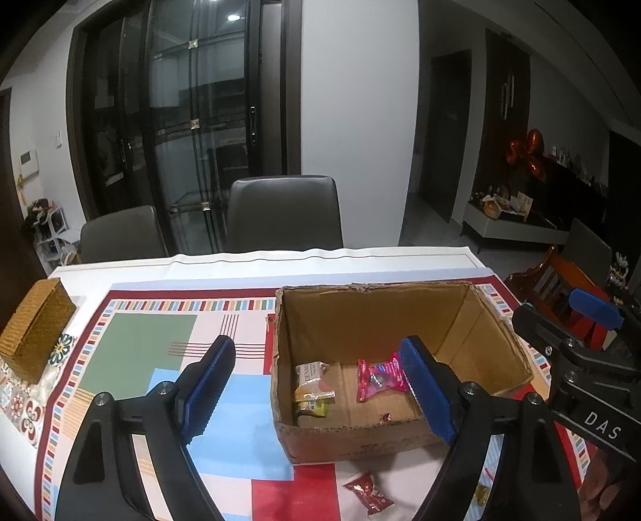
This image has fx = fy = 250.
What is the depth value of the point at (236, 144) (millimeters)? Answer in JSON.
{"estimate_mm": 1154}
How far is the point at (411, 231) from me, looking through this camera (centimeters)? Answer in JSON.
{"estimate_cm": 230}
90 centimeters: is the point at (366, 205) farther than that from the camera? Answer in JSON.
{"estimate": true}
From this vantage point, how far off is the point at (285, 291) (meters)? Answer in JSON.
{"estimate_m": 0.25}
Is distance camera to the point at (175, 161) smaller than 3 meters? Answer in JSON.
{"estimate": true}
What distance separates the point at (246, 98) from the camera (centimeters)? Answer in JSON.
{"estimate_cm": 99}
